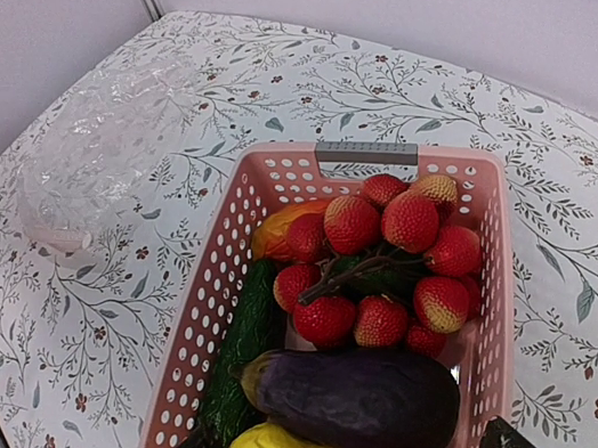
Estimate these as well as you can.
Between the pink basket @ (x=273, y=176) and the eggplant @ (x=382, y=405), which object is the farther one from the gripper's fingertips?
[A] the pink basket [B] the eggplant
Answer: A
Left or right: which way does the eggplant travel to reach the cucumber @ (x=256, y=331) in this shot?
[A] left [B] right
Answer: A
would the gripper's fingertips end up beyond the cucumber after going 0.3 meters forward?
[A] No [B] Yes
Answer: B
